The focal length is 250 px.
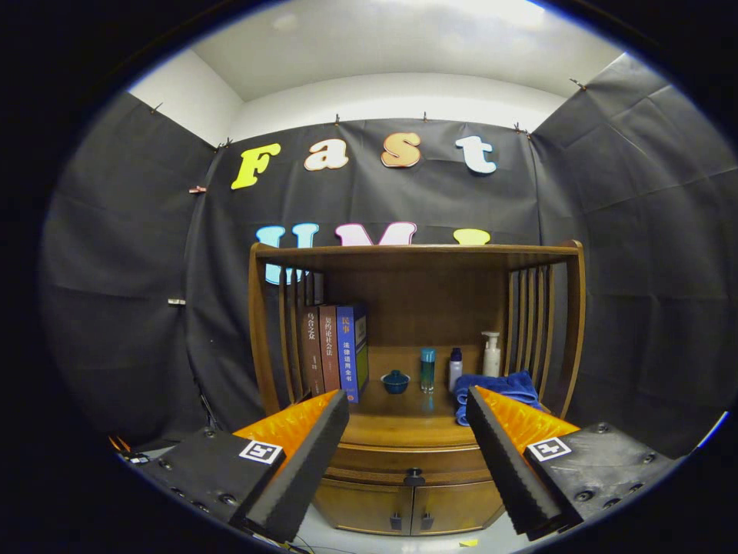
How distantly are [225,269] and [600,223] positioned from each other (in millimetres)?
1741

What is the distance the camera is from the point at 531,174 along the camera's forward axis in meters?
1.009

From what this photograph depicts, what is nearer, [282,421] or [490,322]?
[282,421]

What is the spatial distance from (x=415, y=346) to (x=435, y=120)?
140.3 centimetres

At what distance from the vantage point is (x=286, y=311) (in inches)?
19.44

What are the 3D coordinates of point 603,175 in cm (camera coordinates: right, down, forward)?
(93.4, -51.7, 60.7)

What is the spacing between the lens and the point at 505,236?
1004mm

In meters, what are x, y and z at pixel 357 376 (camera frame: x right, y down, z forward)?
(-0.033, 0.268, 0.553)

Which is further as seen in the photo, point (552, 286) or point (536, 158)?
point (536, 158)

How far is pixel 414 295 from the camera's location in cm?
69.6

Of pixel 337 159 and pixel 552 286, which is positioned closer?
pixel 552 286

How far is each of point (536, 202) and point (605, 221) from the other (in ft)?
1.335

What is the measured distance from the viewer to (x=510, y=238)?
39.33 inches

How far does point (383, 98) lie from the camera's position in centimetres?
127.8

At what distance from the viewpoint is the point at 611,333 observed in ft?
1.853

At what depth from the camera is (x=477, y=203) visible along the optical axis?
1051mm

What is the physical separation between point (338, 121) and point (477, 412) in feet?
5.400
